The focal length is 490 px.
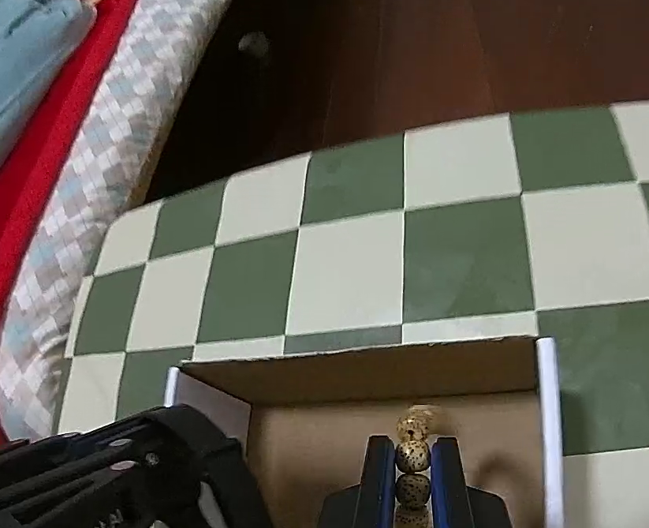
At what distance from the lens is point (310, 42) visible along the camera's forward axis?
1.301 m

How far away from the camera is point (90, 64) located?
63.7 centimetres

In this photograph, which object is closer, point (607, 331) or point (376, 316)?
point (607, 331)

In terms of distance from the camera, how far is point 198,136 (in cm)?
127.4

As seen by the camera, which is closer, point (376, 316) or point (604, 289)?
point (604, 289)

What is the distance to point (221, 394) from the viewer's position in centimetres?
25.9

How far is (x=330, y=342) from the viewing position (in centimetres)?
28.5

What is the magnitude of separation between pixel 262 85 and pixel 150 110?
28.71 inches

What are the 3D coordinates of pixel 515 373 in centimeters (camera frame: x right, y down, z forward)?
(8.5, 4.8, 20.2)

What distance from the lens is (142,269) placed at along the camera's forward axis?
397 millimetres

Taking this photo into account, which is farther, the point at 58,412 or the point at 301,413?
the point at 58,412

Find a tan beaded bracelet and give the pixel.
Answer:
(413, 458)

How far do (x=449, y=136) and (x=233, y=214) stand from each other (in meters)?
0.173

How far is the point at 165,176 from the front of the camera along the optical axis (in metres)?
1.248

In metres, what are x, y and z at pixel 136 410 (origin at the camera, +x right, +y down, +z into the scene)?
(-0.142, 0.101, 0.329)

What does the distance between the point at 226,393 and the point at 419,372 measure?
11.2cm

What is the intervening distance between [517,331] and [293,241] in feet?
0.536

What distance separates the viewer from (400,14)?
121.3cm
